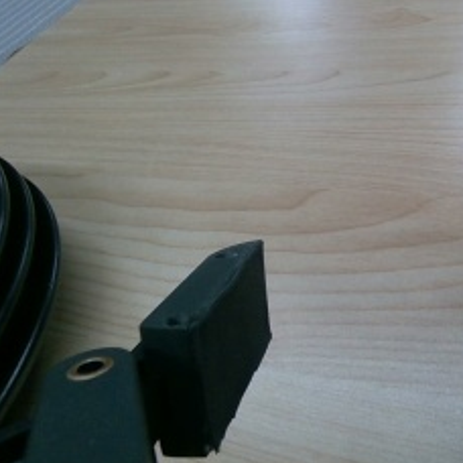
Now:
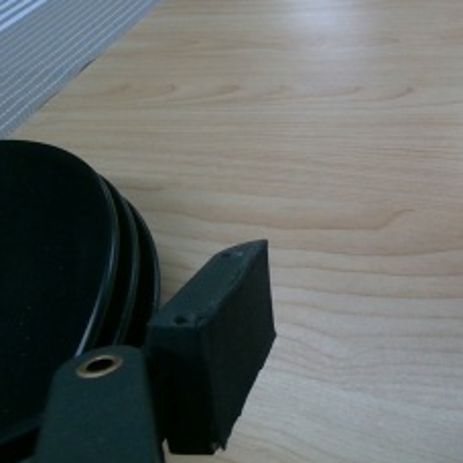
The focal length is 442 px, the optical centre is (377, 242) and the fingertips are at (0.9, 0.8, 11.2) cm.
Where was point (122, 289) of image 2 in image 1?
[10, 270]
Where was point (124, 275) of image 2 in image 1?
[14, 256]
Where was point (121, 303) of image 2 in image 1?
[7, 283]
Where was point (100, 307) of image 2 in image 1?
out of view
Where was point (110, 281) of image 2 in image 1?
out of view
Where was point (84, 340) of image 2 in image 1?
out of view
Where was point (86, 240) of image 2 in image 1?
out of view
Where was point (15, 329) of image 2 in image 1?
out of view
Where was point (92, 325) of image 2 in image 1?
out of view
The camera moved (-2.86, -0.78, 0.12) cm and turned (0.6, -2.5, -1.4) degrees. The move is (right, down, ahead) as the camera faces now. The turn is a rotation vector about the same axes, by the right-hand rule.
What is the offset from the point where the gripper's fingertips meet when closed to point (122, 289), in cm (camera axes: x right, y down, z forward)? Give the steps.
Match in image 1: (10, 270)
Lens distortion: small
With the camera's turn undone = (10, 270) rotated by (-0.6, 2.5, 1.4) degrees = (41, 265)
Shift in x = 41 - 122 = -81 px
Pixels from centre = 41 - 377 = -336 px
Depth = (focal length * move right - pixels from centre * move ahead) / shift = (442 * (-2.86) - (-336) * 0.12) / (-81) = (-1264.12 - (-40.32)) / (-81) = -1223.8 / (-81) = 15.1 cm
Right of the camera = (x - centre x) * depth / focal length = (122 - 377) * 15.1 / 442 = -8.7 cm
Down from the camera = (y - centre y) * depth / focal length = (289 - 242) * 15.1 / 442 = 1.6 cm
Offset = (right, down, depth) - fingertips = (-8.7, 1.6, 15.1) - (0.9, 0.8, 11.2) = (-9.6, 0.8, 3.9) cm
Would the fingertips close on that exact spot? no
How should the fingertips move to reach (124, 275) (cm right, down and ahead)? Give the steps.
Match in image 1: (14, 256)
Lens distortion: small
With the camera's turn undone = (14, 256) rotated by (-0.6, 2.5, 1.4) degrees = (45, 252)
Shift in x = 45 - 124 = -79 px
Pixels from centre = 45 - 377 = -332 px
Depth = (focal length * move right - pixels from centre * move ahead) / shift = (442 * (-2.86) - (-332) * 0.12) / (-79) = (-1264.12 - (-39.84)) / (-79) = -1224.28 / (-79) = 15.5 cm
Right of the camera = (x - centre x) * depth / focal length = (124 - 377) * 15.5 / 442 = -8.9 cm
Down from the camera = (y - centre y) * depth / focal length = (275 - 242) * 15.5 / 442 = 1.2 cm
Offset = (right, down, depth) - fingertips = (-8.9, 1.2, 15.5) - (0.9, 0.8, 11.2) = (-9.8, 0.4, 4.3) cm
Would the fingertips close on that exact spot? no
